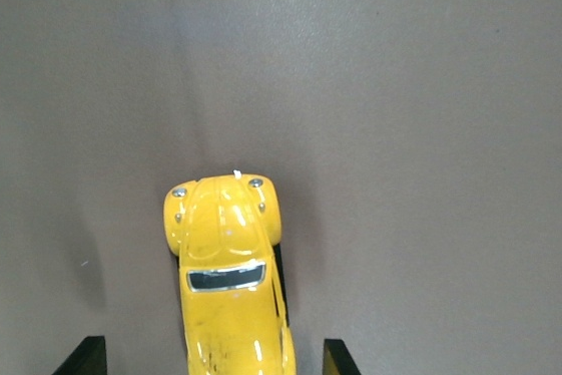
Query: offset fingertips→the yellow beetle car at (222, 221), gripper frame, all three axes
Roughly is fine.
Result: right 0.00 m, up 0.06 m, back 0.01 m
